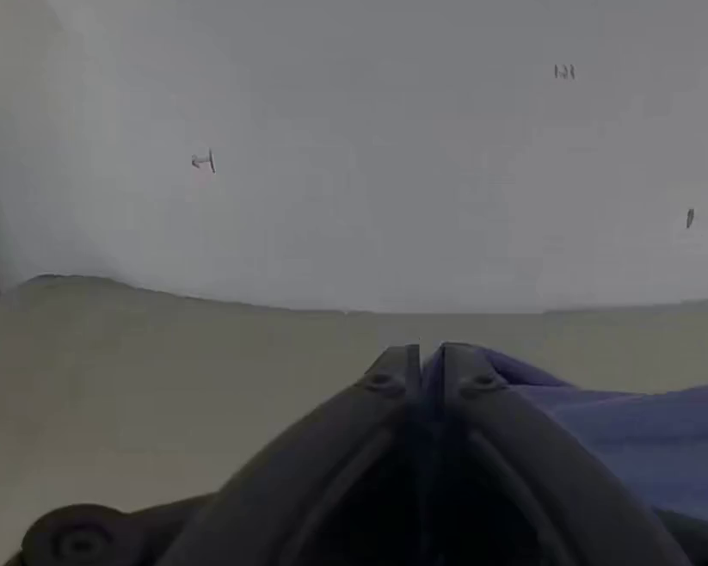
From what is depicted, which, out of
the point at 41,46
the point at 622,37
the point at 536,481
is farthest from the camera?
the point at 41,46

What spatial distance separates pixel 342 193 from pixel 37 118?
660mm

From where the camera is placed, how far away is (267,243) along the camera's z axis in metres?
0.930

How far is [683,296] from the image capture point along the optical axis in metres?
0.946

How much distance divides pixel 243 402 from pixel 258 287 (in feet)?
1.038

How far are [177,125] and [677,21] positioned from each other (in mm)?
952

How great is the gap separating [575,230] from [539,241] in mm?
76

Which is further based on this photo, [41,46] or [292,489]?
[41,46]

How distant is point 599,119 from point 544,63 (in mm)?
151

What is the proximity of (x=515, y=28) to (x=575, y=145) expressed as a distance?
0.800 feet

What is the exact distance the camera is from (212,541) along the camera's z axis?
6.3cm

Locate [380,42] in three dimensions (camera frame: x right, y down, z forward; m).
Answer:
(0.037, -0.391, 0.732)

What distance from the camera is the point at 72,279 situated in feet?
3.142

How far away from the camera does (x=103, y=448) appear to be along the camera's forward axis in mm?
600

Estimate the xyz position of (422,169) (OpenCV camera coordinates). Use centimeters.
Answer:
(12.0, -19.9, 83.5)

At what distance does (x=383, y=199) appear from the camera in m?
0.869

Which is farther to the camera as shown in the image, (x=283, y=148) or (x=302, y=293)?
(x=302, y=293)

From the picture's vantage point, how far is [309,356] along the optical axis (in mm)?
818

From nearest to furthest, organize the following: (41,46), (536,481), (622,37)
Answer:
(536,481)
(622,37)
(41,46)

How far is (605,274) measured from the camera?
92.3 cm

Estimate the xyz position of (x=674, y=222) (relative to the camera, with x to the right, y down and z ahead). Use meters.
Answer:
(0.655, -0.094, 0.859)

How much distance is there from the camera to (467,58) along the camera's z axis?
0.733 meters

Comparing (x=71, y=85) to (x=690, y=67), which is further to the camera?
(x=71, y=85)
